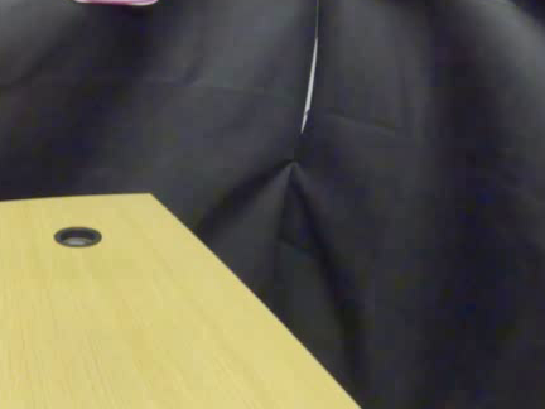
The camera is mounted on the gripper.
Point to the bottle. This photo doesn't show any bottle.
